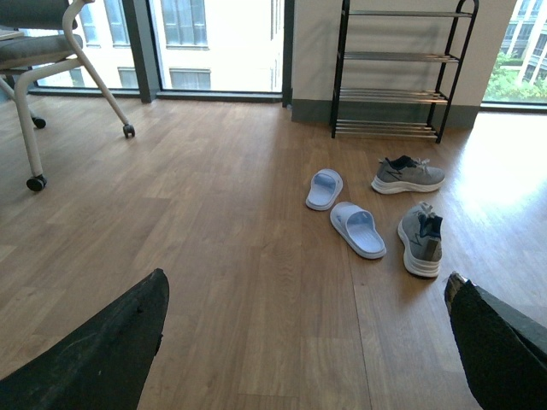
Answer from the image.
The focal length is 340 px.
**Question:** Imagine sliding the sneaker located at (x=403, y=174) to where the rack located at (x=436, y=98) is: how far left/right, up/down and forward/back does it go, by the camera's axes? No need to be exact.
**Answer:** 28 cm right, then 37 cm up, then 36 cm forward

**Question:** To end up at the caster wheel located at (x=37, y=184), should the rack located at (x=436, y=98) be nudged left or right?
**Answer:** left

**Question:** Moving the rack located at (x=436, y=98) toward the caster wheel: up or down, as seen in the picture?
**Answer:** down

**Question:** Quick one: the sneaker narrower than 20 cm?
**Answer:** yes

